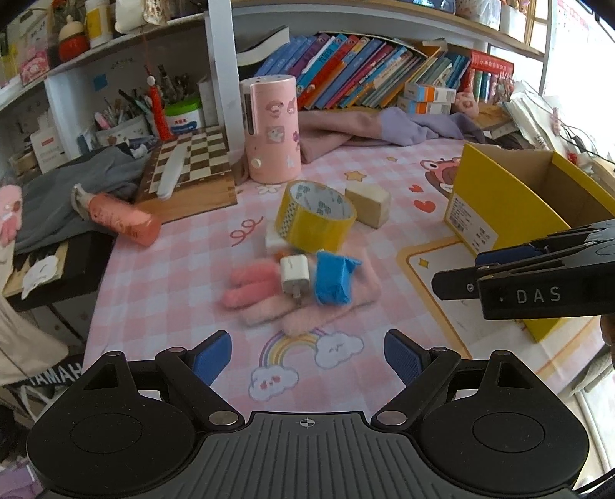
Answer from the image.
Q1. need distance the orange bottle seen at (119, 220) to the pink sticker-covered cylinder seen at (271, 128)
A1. About 242 millimetres, straight-line.

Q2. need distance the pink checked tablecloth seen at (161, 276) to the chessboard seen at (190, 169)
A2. About 182 millimetres, straight-line.

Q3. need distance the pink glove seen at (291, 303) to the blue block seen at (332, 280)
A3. About 45 millimetres, straight-line.

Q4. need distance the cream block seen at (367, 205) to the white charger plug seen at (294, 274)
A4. About 143 millimetres, straight-line.

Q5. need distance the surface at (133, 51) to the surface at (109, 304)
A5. About 727 millimetres, straight-line.

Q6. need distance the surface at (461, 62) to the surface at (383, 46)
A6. About 265 millimetres, straight-line.

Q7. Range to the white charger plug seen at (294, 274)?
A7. I'd say 258 millimetres.

